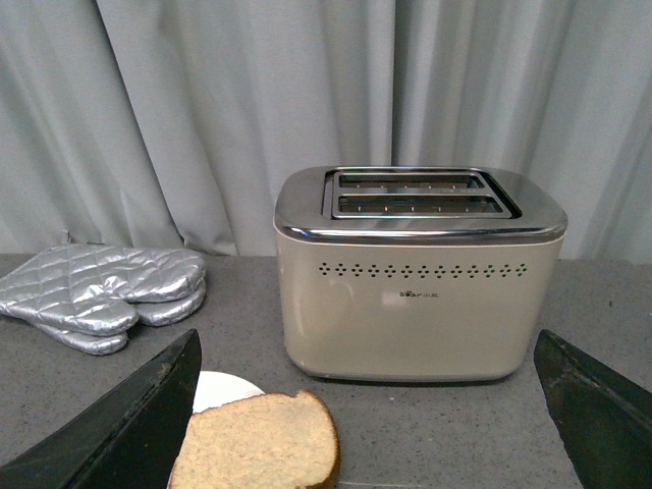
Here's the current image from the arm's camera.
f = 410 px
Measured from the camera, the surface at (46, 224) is 61.7 centimeters away.
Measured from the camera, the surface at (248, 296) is 54.3 centimeters away.
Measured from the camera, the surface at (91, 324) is 44.8 centimeters away.
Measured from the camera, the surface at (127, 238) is 63.4 centimeters away.
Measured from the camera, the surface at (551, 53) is 50.3 centimeters away.
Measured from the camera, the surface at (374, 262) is 32.7 centimeters away.
